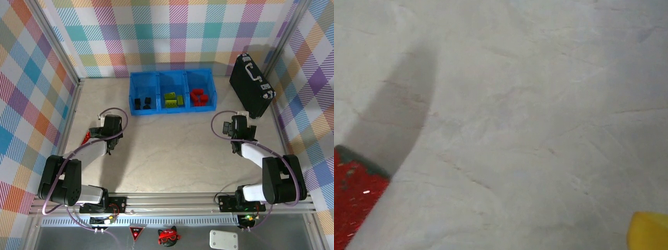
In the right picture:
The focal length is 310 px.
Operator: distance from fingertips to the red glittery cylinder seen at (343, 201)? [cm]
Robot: around 10.0cm
